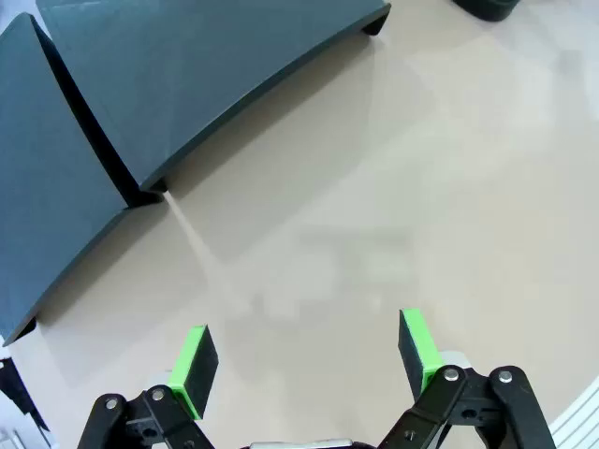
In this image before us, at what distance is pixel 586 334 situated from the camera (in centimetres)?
20.5

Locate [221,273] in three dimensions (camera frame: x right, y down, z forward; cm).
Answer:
(-6.2, 3.4, 25.8)

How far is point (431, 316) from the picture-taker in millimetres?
230

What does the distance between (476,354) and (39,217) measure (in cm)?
35.0

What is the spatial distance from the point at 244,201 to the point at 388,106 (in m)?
0.136

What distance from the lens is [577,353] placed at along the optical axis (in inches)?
8.05

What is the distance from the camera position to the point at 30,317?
221mm

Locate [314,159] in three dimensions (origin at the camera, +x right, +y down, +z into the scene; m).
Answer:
(0.010, -0.054, 0.255)

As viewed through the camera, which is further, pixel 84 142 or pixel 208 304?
pixel 208 304

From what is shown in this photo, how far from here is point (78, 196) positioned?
0.674 feet

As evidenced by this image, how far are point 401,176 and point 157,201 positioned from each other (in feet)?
0.640

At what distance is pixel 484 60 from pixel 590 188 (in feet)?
0.479

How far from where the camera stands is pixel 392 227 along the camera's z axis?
0.241m

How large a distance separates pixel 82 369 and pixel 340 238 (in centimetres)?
28.3

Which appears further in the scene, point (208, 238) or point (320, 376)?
point (208, 238)

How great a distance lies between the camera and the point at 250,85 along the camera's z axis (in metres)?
0.200

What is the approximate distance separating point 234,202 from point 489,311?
214 millimetres

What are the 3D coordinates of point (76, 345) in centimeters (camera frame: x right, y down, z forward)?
(-22.6, 11.6, 27.6)

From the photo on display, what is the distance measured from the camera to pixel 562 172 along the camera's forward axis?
0.728 ft

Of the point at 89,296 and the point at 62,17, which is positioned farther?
the point at 89,296

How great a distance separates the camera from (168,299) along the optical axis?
0.263 m
